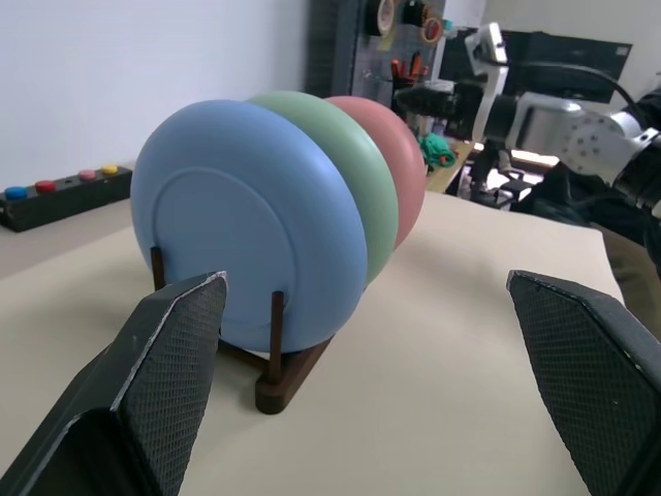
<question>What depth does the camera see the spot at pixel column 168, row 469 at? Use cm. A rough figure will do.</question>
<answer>7 cm</answer>
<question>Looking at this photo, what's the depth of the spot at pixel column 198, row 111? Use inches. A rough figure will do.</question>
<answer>10 in</answer>
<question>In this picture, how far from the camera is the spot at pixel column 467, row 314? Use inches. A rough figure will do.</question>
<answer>16 in</answer>
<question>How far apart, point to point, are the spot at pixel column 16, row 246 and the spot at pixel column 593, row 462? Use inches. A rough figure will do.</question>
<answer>21 in</answer>
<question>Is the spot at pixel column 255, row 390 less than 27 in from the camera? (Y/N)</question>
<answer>Y</answer>
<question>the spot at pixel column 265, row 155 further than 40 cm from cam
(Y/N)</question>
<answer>N</answer>
